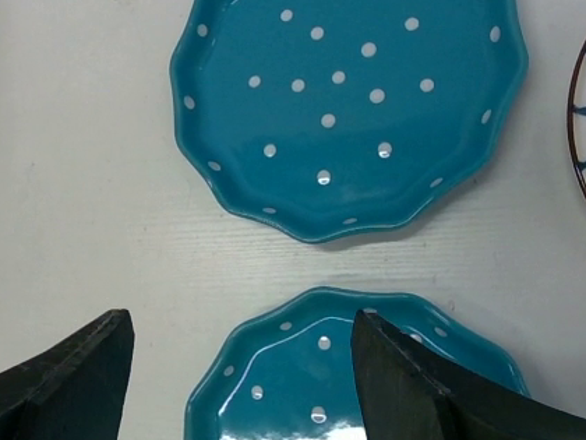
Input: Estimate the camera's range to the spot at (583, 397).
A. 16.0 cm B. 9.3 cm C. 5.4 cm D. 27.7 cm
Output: D
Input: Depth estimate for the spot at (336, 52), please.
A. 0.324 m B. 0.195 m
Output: A
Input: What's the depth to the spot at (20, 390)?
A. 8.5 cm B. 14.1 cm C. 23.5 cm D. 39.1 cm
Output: A
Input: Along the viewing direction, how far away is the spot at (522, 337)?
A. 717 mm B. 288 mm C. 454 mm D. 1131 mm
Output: B
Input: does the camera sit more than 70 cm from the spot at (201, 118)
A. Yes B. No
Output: B
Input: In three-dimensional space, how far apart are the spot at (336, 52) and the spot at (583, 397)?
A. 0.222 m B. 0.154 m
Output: A
